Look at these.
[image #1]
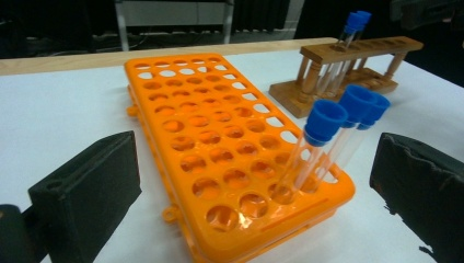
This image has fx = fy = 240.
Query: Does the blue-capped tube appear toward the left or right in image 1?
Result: right
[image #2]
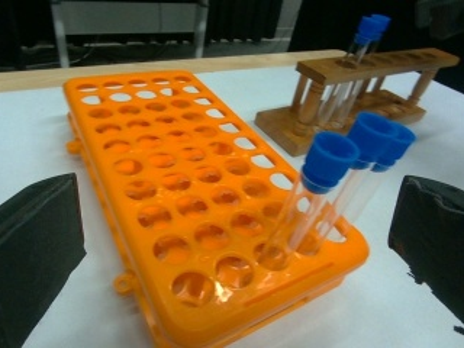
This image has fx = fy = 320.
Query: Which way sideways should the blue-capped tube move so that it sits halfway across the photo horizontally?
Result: left
